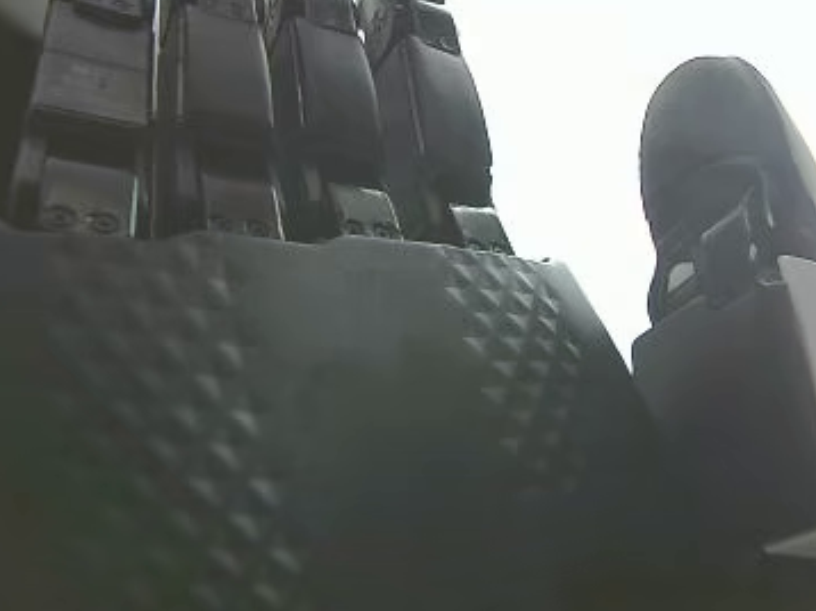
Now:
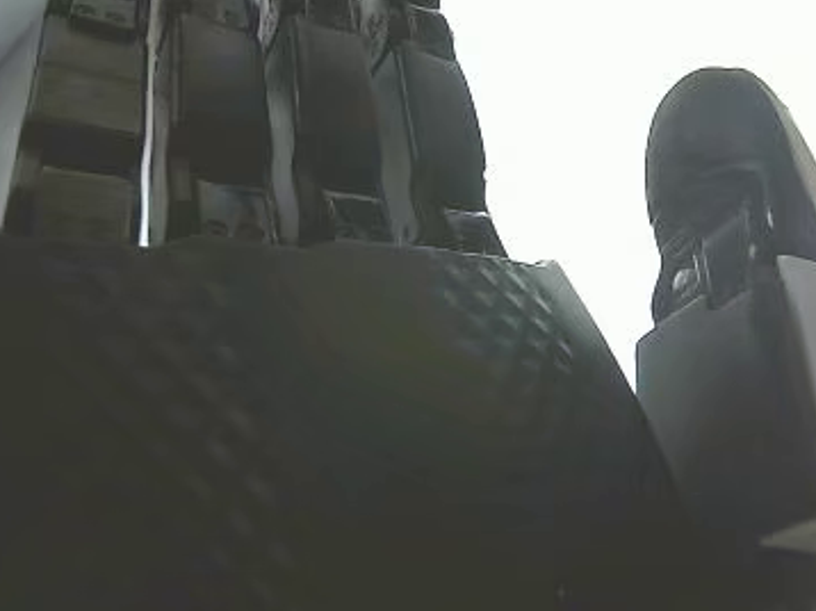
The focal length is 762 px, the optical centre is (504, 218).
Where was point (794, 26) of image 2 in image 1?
out of view
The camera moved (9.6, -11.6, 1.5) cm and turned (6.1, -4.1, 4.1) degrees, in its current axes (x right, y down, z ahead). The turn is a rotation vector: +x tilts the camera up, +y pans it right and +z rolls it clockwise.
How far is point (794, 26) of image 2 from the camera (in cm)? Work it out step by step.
Match in image 1: out of view, so can't triangulate
Estimated depth ≈ 59.1 cm
